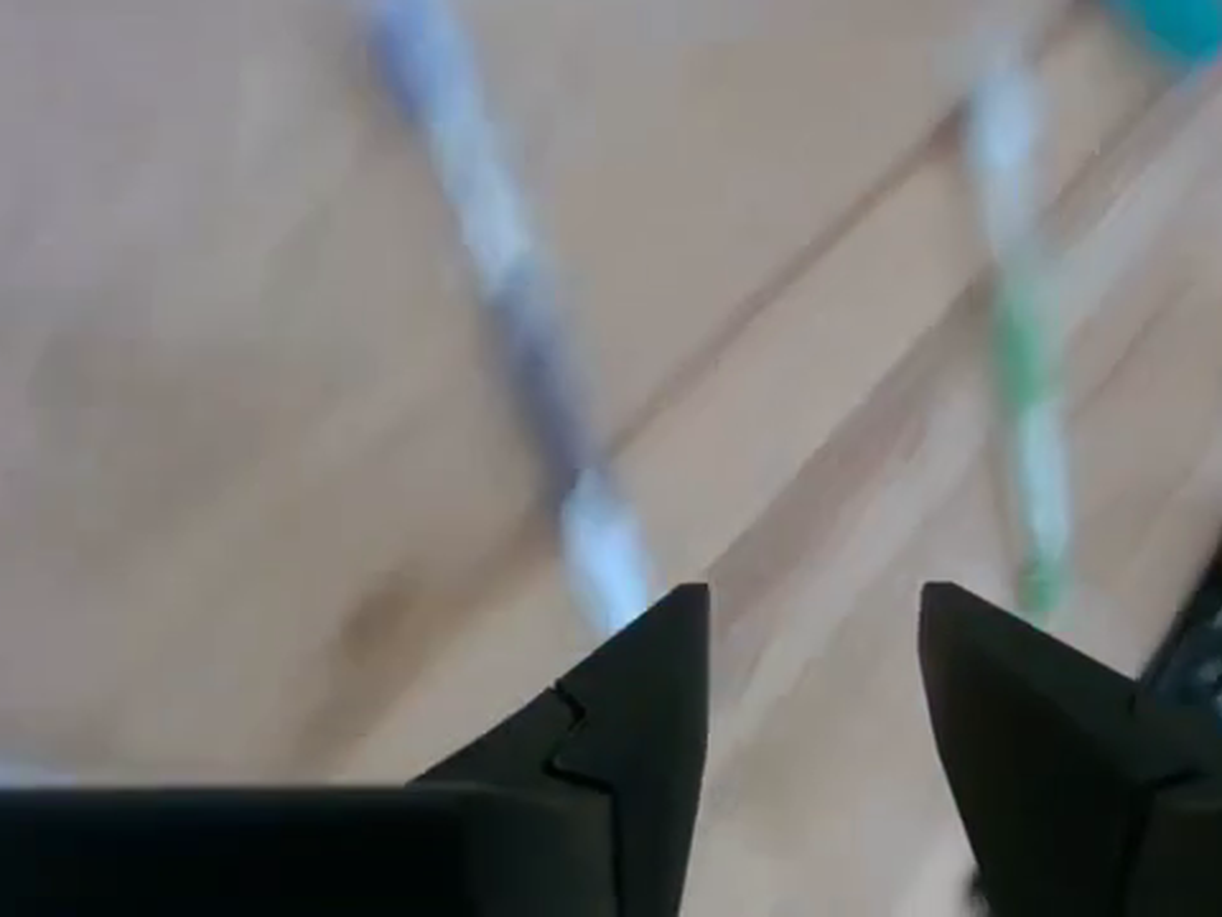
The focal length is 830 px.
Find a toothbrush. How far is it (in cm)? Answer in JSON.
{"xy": [1001, 118], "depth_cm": 26.7}
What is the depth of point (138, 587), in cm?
15.7
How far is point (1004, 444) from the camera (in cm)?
28.3
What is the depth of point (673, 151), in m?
0.208
